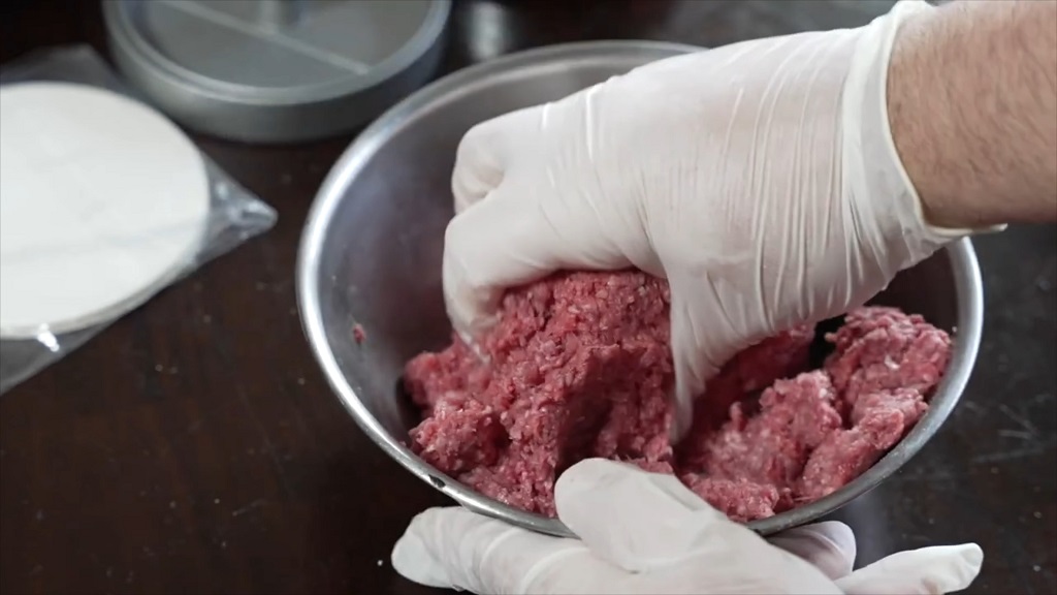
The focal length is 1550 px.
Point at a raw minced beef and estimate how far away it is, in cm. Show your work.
Location: (625, 381)
Endpoints: (405, 385), (925, 402)
Size in the image = √((925 - 405)² + (402 - 385)²) = 520 px
Actual size ≈ 17.9 cm
Distance from the camera = focal length · actual size / size in the image = 1550 · 17.9 / 520 = 53.4 cm
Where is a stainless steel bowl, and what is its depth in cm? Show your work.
Location: (408, 231)
Endpoints: (308, 221), (973, 348)
Size in the image = √((973 - 308)² + (348 - 221)²) = 677 px
Actual size ≈ 25.1 cm
Distance from the camera = focal length · actual size / size in the image = 1550 · 25.1 / 677 = 57.5 cm
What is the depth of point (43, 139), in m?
0.666
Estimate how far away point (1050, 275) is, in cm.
65.0
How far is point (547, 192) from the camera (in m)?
0.518
